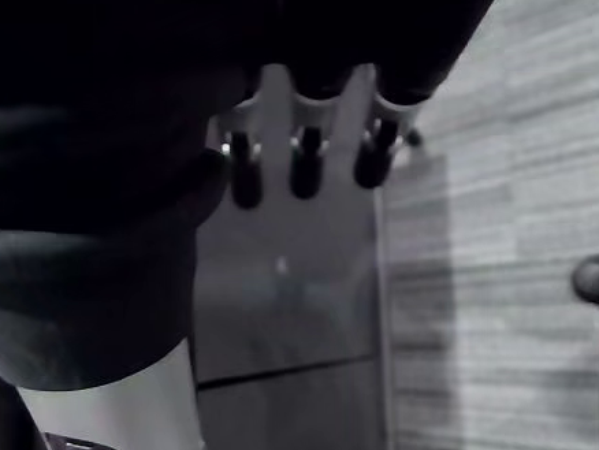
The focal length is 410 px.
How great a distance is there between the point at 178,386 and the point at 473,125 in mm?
637

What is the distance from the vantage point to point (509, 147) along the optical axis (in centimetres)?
57.9

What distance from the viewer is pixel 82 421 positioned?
60 millimetres

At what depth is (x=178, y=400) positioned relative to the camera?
0.229 feet

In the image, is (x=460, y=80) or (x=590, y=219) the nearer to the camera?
(x=590, y=219)

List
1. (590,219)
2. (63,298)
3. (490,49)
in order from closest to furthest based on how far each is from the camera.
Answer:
(63,298)
(590,219)
(490,49)

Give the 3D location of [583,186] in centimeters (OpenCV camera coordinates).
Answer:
(36.3, -4.9, 51.6)

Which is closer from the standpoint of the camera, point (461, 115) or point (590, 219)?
point (590, 219)

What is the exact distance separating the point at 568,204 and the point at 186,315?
1.927ft

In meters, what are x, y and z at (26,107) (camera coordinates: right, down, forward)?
(-0.025, -0.011, 0.040)

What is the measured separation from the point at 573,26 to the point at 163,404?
0.68 metres

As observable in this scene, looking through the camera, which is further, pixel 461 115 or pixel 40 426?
pixel 461 115

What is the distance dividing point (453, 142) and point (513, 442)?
435 millimetres

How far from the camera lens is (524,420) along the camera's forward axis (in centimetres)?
51.5

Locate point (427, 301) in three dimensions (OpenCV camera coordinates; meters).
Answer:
(0.200, 0.119, 0.625)

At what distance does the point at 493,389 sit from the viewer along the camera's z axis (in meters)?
0.55

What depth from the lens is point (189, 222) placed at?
0.188ft

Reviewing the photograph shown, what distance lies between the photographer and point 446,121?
0.64m

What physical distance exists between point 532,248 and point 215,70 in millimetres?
589

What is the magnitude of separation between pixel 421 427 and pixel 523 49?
57.0 centimetres

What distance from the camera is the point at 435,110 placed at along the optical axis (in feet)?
2.15

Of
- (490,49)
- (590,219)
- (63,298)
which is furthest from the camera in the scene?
(490,49)

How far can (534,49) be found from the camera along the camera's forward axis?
57.7 cm
